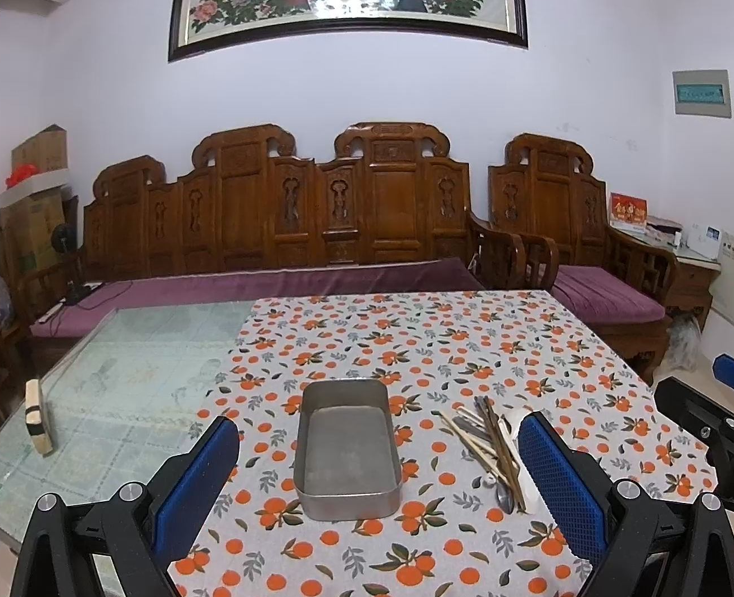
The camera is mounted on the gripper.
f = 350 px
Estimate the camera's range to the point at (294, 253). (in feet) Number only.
5.0
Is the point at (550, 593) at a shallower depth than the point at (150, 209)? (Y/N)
Y.
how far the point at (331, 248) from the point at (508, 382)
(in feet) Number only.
3.7
